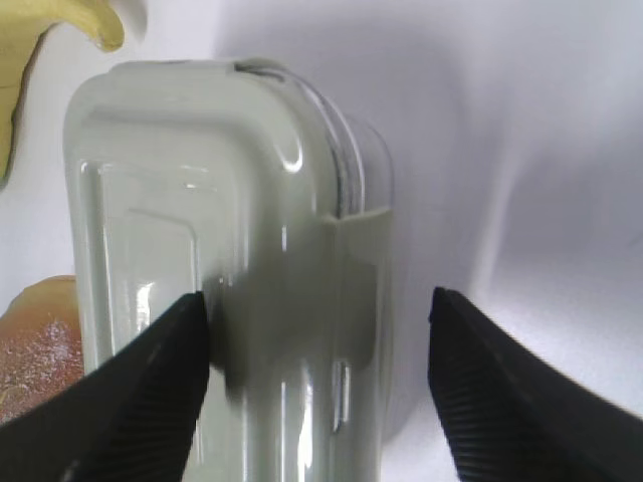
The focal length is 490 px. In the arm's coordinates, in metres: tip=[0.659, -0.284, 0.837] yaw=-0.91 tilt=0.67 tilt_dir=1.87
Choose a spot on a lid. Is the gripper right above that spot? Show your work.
Lid: at (252, 231)
Going straight down, the gripper lands at: (318, 326)
Offset right in the image: about -0.005 m
Offset up in the image: about 0.026 m
Image right, in the arm's axes = (cos(yaw), sin(yaw)) = (cos(-0.91), sin(-0.91)) = (0.614, -0.790)
Image up, in the arm's axes = (-sin(yaw), cos(yaw)) = (0.790, 0.614)
Move = offset right * image right + offset up * image up = -0.005 * (0.614, -0.790) + 0.026 * (0.790, 0.614) = (0.017, 0.020) m
Goal = tip + move = (0.659, -0.284) + (0.017, 0.020) = (0.676, -0.264) m
Distance to move = sqrt(0.017^2 + 0.020^2) = 0.026 m
Lined up (within 0.02 m)? 0.026 >= 0.02, so no
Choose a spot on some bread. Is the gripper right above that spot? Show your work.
Bread: at (36, 342)
Going straight down, the gripper lands at: (318, 326)
Offset right in the image: about -0.144 m
Offset up in the image: about -0.042 m
Image right, in the arm's axes = (cos(yaw), sin(yaw)) = (cos(-0.91), sin(-0.91)) = (0.614, -0.790)
Image up, in the arm's axes = (-sin(yaw), cos(yaw)) = (0.790, 0.614)
Move = offset right * image right + offset up * image up = -0.144 * (0.614, -0.790) + (-0.042) * (0.790, 0.614) = (-0.122, 0.088) m
Goal = tip + move = (0.659, -0.284) + (-0.122, 0.088) = (0.537, -0.196) m
Distance to move = sqrt((-0.122)^2 + 0.088^2) = 0.150 m
Lined up (within 0.02 m)? 0.150 >= 0.02, so no
